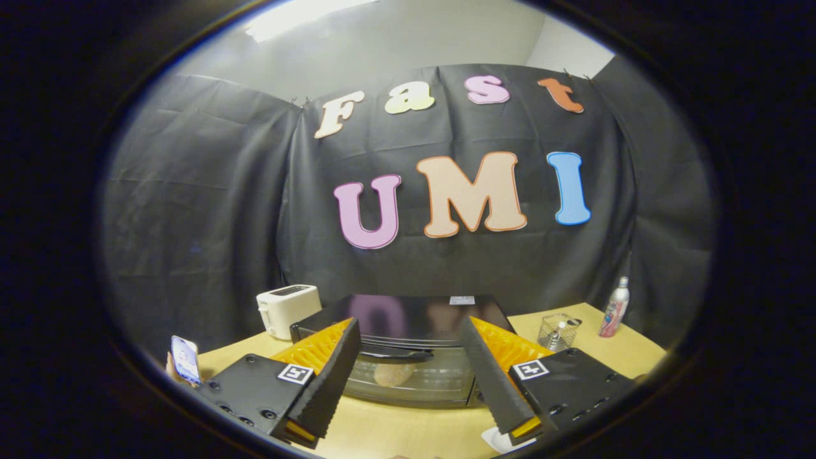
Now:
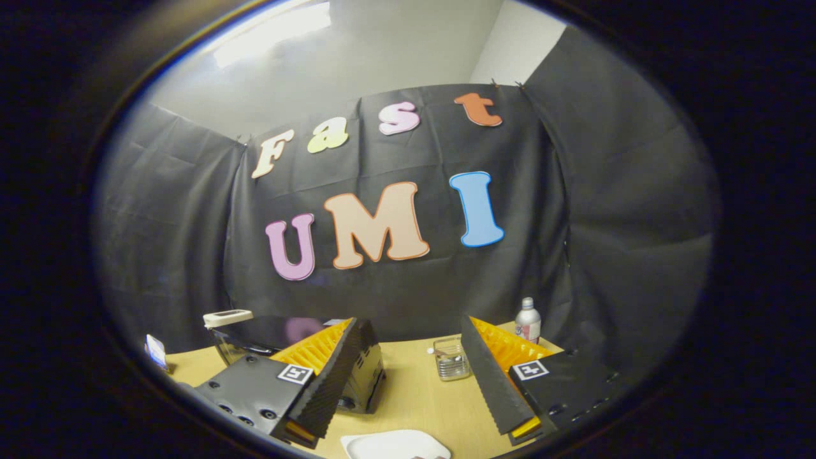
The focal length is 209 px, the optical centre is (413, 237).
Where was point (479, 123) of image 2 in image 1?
[565, 108]
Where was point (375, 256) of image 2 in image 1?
[472, 225]
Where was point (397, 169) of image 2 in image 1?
[493, 138]
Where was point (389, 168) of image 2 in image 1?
[484, 136]
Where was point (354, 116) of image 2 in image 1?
[436, 83]
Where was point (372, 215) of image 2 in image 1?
[471, 182]
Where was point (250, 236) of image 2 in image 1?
[312, 199]
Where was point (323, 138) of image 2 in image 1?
[404, 100]
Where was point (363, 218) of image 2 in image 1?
[461, 184]
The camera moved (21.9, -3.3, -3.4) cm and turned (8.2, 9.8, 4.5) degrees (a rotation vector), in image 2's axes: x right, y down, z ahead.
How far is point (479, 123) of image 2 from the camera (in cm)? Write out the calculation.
Same point in image 1: (565, 108)
Lens distortion: too large to triangulate
Estimated depth ≈ 79.6 cm
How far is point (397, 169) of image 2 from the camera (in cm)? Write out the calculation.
Same point in image 1: (493, 138)
Lens distortion: too large to triangulate
Estimated depth ≈ 80.1 cm
